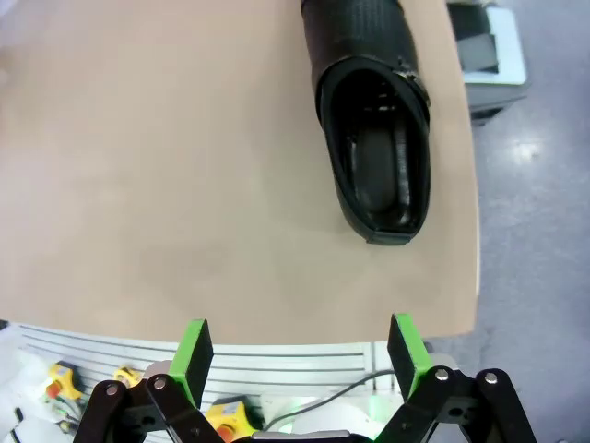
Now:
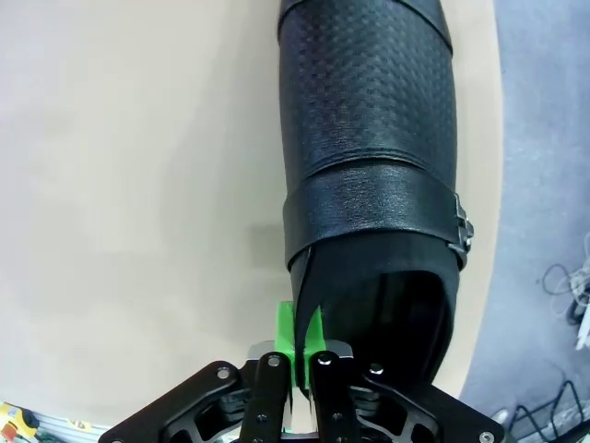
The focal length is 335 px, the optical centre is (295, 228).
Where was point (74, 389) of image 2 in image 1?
[139, 297]
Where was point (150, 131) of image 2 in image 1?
[236, 77]
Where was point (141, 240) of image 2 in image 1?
[222, 147]
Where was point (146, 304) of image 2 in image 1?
[217, 198]
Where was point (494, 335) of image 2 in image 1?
[549, 367]
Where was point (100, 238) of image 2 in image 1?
[193, 148]
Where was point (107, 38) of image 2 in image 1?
[212, 26]
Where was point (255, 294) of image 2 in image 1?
[296, 187]
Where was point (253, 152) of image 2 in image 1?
[296, 87]
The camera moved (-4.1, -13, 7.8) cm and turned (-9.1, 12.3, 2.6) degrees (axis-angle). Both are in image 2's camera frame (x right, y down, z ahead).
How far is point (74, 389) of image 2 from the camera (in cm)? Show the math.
Same point in image 1: (139, 297)
Lens distortion: too large to triangulate
Depth ≈ 26.8 cm
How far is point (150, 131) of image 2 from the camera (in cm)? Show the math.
Same point in image 1: (236, 77)
Lens distortion: too large to triangulate
Depth ≈ 17.4 cm
